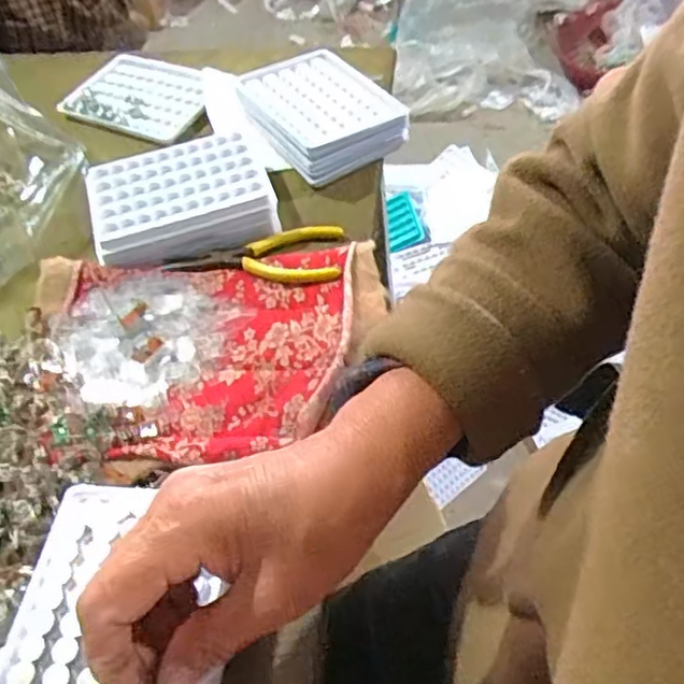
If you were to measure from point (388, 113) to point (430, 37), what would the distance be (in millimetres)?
1441

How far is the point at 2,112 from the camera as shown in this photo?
563 mm

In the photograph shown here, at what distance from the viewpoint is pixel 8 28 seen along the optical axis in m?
0.815

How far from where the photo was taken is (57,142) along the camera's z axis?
0.606 metres

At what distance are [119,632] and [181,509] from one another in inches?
1.84

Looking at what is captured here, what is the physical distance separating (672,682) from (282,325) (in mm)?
317

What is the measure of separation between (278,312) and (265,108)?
194mm

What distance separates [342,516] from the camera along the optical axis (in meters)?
0.260

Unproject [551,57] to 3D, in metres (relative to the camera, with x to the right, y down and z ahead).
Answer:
(0.603, -0.817, 1.972)

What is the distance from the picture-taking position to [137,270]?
0.484 m

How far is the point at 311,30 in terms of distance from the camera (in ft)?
7.154

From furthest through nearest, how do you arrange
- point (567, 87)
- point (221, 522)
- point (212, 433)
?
point (567, 87), point (212, 433), point (221, 522)

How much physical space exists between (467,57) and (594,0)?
0.369 m

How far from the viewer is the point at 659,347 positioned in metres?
0.177

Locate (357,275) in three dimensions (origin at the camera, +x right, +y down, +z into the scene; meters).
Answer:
(0.011, -0.044, 0.458)

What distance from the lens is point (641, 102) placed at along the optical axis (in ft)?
0.900

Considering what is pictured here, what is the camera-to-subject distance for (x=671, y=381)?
17.3cm

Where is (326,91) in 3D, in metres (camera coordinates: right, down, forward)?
(-0.012, -0.204, 0.571)

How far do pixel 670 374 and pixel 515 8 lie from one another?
2.005 metres

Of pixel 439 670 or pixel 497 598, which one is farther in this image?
pixel 439 670

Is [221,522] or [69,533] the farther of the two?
[69,533]

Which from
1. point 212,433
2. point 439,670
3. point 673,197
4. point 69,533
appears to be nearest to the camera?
point 673,197

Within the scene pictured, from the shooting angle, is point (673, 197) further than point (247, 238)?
No
